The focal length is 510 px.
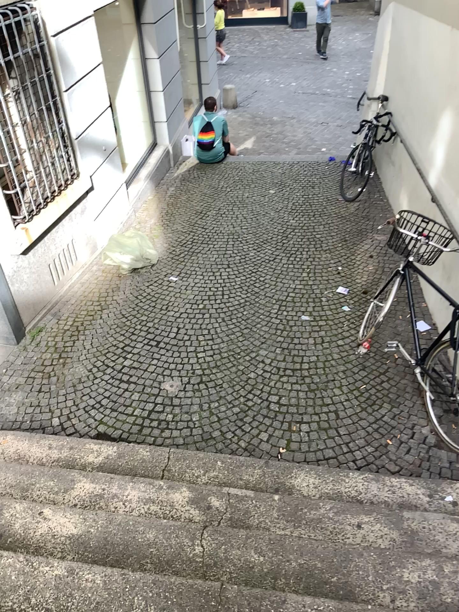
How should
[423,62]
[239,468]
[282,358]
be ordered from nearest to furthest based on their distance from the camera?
1. [239,468]
2. [282,358]
3. [423,62]

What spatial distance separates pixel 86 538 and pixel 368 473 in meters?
1.57

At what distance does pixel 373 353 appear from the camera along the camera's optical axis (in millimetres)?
3861

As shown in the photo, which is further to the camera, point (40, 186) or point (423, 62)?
point (423, 62)

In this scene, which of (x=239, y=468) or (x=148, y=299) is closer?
(x=239, y=468)

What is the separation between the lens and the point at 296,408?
11.4 ft

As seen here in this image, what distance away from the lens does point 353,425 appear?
10.9 ft

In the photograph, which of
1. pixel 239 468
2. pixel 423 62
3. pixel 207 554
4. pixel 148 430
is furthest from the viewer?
pixel 423 62

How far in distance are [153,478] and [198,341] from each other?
1.51 metres

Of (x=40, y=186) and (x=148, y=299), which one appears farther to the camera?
(x=148, y=299)

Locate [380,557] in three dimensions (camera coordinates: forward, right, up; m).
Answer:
(2.13, 0.64, -1.08)

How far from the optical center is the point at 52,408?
11.4ft

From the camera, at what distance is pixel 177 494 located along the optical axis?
256 centimetres

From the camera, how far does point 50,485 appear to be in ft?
8.61

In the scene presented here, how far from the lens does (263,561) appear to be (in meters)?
2.09

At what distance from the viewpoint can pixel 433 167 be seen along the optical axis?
13.2 feet

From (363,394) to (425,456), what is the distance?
0.61 metres

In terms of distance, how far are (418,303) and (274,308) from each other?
3.90 ft

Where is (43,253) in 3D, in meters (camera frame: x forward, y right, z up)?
(4.23, -1.55, 0.38)

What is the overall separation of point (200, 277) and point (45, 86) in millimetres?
2076

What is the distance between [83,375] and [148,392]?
0.53 metres

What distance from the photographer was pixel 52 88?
4043 mm

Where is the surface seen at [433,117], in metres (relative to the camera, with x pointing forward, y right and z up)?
(4.10, 1.66, 1.48)
